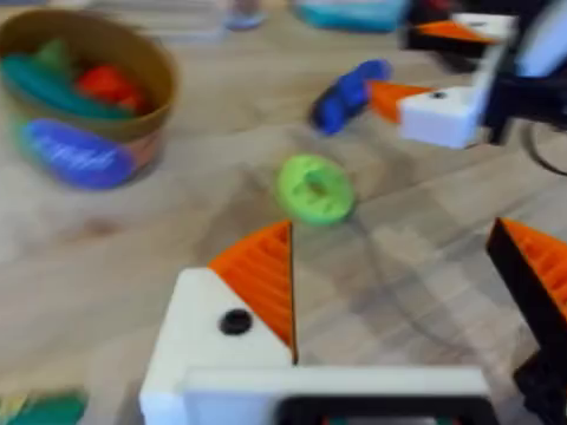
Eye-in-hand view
**Give the depth of the spot at (33,329) relative to the camera. Give it in inches. No need to be exact. Number only.**
12

**Depth of the spot at (462,229) from the viewer? Give it in inches. No need to be exact. Number only.**
22

**Check whether the spot at (408,57) lies at a greater depth than the spot at (119,259). Write 1 for yes and 0 for no.**
1

**closer one? the spot at (91,230) / the spot at (178,176)**
spot at (91,230)

**What's the as-the-crow-flies distance from the spot at (408,57) to the spot at (119,259)? Give it in inches. No need to be exact. Number only.**
26

